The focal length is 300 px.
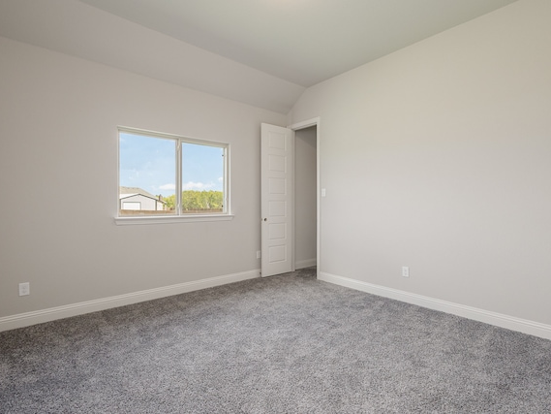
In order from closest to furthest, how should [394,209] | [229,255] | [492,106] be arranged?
1. [492,106]
2. [394,209]
3. [229,255]

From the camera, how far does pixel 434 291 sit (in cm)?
310

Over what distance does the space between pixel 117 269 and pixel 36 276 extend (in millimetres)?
686

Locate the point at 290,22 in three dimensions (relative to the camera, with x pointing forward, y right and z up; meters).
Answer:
(2.87, 0.15, 1.77)

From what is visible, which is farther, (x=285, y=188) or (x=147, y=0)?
(x=285, y=188)

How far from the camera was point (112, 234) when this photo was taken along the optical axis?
128 inches

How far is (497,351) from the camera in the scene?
2.21 meters

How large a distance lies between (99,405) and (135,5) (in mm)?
2998

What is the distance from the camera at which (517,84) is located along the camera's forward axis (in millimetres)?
2526

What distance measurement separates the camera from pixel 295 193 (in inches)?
195

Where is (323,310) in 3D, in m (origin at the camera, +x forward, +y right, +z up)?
(3.10, 0.51, -1.08)

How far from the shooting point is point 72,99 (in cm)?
297

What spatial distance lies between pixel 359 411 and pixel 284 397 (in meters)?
0.42

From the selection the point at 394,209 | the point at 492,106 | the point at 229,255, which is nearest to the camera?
the point at 492,106

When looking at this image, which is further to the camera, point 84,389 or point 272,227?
point 272,227

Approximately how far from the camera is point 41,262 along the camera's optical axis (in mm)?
2844

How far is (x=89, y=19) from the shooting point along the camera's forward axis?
2.71 meters

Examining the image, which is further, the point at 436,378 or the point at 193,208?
the point at 193,208

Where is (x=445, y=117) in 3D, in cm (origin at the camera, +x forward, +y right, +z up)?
(299, 173, 90)

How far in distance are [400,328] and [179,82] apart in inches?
141

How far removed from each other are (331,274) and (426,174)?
1855 millimetres

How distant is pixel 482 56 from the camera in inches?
107

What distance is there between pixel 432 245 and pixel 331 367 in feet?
5.93
